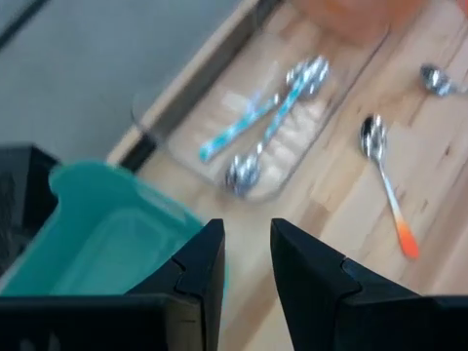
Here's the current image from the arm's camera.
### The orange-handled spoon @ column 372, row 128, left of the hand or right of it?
right

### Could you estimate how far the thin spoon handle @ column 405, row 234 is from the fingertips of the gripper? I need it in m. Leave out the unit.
0.327

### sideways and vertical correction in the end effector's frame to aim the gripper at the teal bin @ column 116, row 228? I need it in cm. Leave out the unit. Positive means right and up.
-13.3, -12.9

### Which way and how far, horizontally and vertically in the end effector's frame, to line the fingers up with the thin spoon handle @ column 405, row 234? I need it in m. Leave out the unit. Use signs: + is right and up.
0.204, -0.128

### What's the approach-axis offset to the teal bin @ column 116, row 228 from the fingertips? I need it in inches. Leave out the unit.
9.3

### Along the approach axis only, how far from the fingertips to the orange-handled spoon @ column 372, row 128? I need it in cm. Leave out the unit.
27.9

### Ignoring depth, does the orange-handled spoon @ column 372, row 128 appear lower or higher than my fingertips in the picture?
higher

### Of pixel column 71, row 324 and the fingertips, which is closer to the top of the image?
the fingertips

